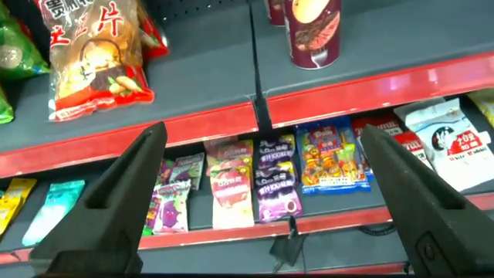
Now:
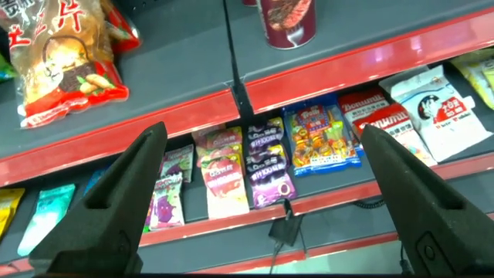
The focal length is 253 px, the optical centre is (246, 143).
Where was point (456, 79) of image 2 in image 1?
[473, 114]
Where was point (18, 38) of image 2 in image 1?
[59, 38]
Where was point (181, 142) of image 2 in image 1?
[193, 149]
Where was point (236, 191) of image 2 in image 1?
[243, 203]
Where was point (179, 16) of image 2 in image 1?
[207, 30]
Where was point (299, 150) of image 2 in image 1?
[309, 168]
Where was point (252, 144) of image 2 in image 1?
[263, 159]
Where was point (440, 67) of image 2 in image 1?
[456, 100]
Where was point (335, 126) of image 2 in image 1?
[347, 148]
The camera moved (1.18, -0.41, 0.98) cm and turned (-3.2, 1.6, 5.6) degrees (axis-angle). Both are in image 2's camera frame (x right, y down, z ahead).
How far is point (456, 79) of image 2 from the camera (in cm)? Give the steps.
In image 1: (473, 114)
Lens distortion: small
Corrected for the turn = (473, 114) rotated by (3.2, -1.6, -5.6) degrees = (458, 79)
Disparity in x = 458 - 456 = 2 px, too small to triangulate
Estimated depth ≈ 69.5 cm
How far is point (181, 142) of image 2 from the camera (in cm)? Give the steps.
In image 1: (193, 149)
Lens distortion: small
Corrected for the turn = (193, 149) rotated by (3.2, -1.6, -5.6) degrees = (186, 140)
Disparity in x = 186 - 181 = 5 px, too small to triangulate
Estimated depth ≈ 86.2 cm
